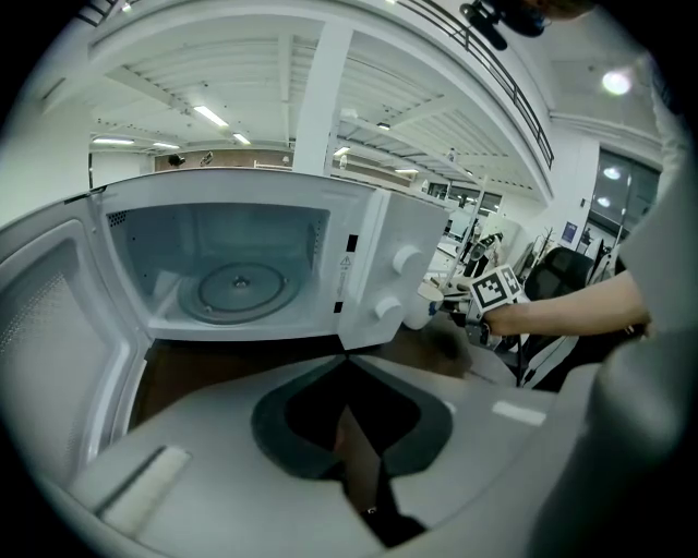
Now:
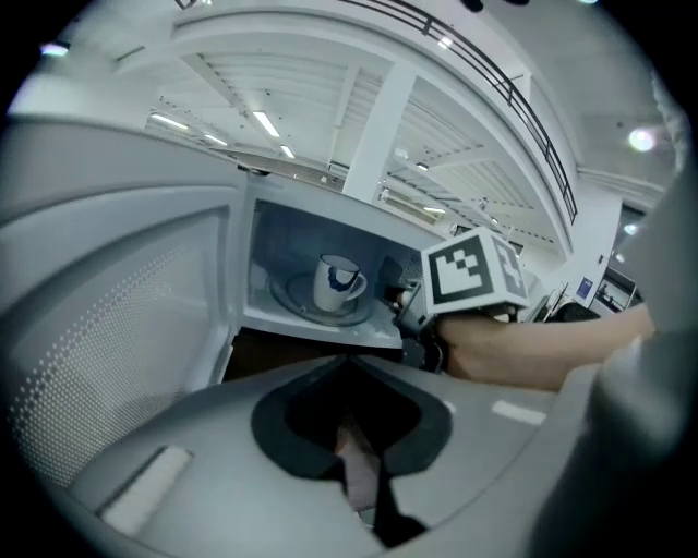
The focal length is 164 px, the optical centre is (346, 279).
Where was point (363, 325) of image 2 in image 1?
[281, 313]
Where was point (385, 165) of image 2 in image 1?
[332, 129]
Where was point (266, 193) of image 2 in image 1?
[113, 206]
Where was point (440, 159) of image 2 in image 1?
[401, 116]
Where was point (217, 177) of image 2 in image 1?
moved
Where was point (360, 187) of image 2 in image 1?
[308, 158]
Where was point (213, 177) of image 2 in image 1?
moved
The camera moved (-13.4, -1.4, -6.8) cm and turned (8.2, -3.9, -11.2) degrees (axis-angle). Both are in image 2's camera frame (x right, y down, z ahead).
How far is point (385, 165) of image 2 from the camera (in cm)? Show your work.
In image 1: (332, 129)
Lens distortion: too large to triangulate
Estimated depth ≈ 106.3 cm
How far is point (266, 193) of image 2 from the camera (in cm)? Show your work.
In image 1: (113, 206)
Lens distortion: too large to triangulate
Estimated depth ≈ 16.6 cm
